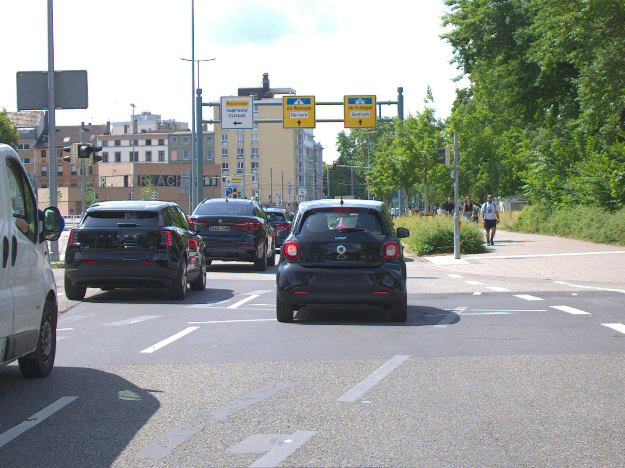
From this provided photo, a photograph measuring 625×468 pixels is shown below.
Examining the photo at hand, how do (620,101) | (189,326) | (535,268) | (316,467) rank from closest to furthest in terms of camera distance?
(316,467) < (189,326) < (535,268) < (620,101)

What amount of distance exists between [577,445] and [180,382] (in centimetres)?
380

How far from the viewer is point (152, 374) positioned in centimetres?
1154

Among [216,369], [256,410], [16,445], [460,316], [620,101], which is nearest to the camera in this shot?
[16,445]

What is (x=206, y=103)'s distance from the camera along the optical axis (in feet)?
216

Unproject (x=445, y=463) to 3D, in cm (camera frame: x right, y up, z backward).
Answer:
(78, -133, -783)

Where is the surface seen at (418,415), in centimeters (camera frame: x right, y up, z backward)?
(76, -128, -951)

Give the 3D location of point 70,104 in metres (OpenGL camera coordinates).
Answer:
(-5.99, 3.18, -33.09)

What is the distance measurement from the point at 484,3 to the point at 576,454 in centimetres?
5370

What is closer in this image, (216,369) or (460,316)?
(216,369)

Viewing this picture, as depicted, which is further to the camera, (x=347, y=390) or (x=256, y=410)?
(x=347, y=390)

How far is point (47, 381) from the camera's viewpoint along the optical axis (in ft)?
36.2

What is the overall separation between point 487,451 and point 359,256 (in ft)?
26.0

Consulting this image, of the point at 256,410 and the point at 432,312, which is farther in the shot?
the point at 432,312

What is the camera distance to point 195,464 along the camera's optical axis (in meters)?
7.65

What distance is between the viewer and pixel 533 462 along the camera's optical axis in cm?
793

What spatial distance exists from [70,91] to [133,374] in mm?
22586

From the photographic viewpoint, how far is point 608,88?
42162 mm

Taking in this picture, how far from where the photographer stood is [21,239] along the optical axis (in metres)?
10.4

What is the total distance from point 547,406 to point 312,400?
174 centimetres

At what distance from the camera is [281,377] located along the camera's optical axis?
1132 centimetres

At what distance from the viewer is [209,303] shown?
19.5 metres

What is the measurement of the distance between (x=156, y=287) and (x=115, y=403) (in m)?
10.1
